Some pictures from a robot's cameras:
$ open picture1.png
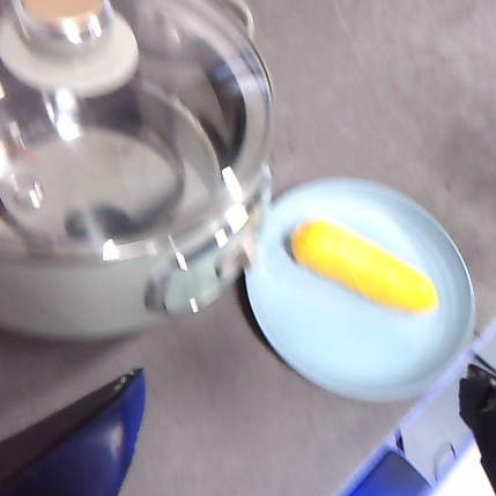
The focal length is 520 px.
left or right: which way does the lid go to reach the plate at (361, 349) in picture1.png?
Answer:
right
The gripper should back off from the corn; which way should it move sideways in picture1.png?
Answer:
left
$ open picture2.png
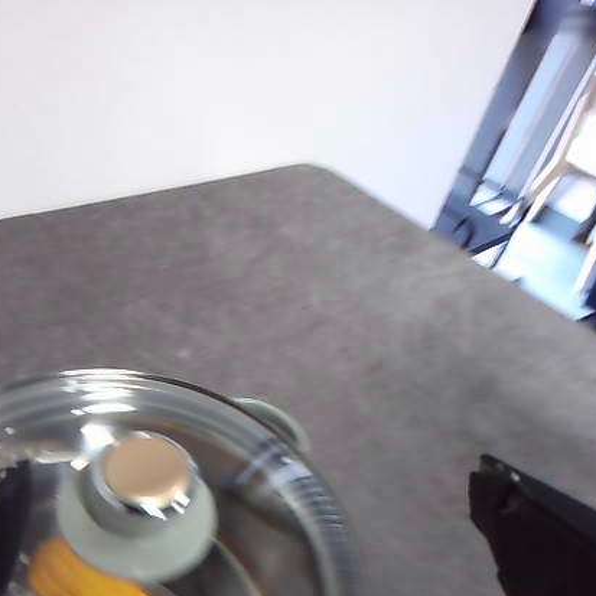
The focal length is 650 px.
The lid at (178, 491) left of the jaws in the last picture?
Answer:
yes
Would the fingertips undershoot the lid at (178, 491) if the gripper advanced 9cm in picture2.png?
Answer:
yes
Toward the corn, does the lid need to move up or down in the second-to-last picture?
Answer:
down
